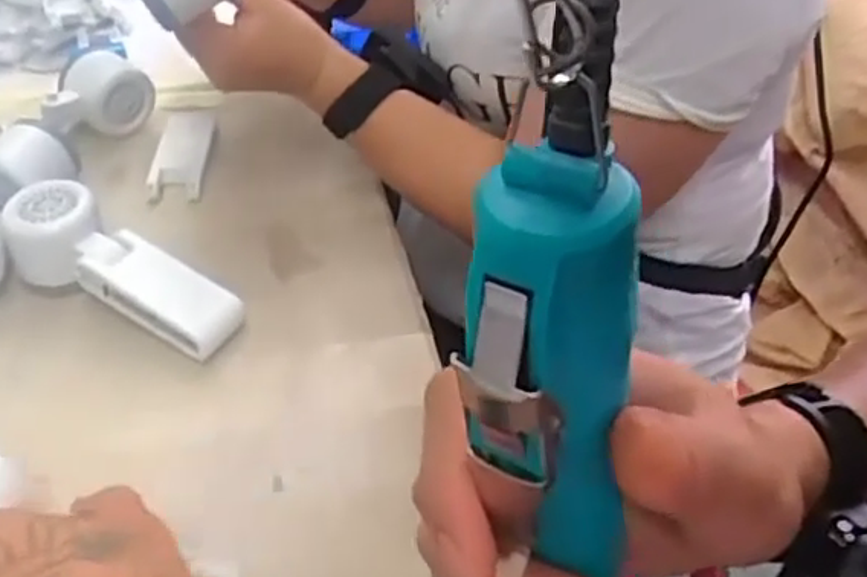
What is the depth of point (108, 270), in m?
0.506
